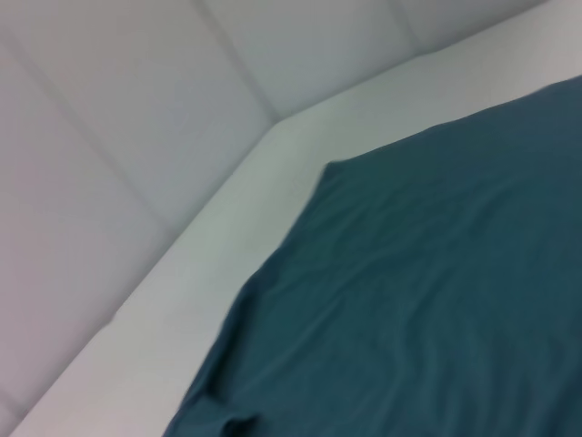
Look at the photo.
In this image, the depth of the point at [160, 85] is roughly 109.0 centimetres.
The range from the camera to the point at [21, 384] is 85.5 centimetres.
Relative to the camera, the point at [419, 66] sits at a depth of 95.7 centimetres.
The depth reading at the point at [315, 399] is 44.9 centimetres.
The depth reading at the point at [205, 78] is 116.2 centimetres.
